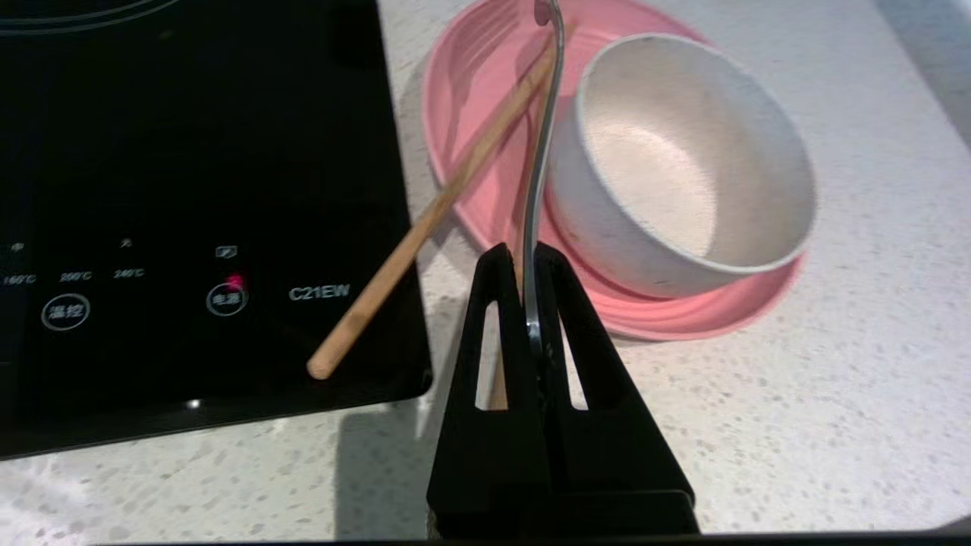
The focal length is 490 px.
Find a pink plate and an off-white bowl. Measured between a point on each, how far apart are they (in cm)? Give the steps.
Pink plate: pixel (490, 44), depth ≈ 24.7 cm
Off-white bowl: pixel (683, 184), depth ≈ 24.7 cm
Offset in the image plane ≈ 12.0 cm
Depth offset = 24.7 - 24.7 = 0.0 cm
Distance = √(offset in the image plane² + depth offset²) = √(12.0² + 0.0²) = 12.0 cm
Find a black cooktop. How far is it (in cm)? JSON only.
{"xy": [203, 211], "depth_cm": 19.4}
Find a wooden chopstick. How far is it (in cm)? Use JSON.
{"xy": [331, 351], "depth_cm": 15.1}
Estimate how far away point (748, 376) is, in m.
0.232
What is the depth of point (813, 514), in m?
0.214
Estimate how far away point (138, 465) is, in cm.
16.4
